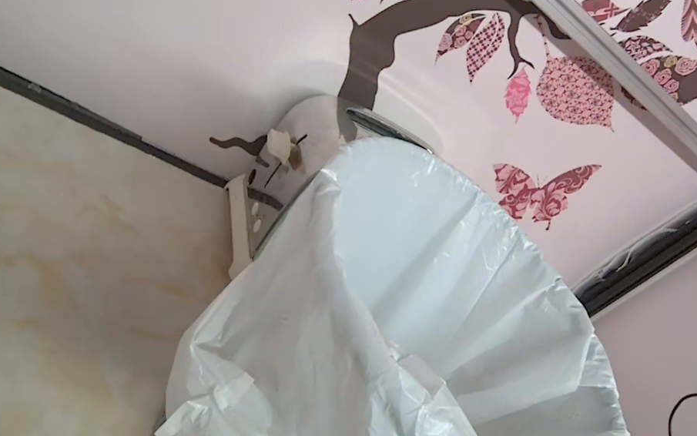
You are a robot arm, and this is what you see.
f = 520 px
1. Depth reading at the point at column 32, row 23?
0.545m
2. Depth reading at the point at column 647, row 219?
0.890m
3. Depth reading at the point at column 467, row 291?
0.446m
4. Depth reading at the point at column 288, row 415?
0.270m
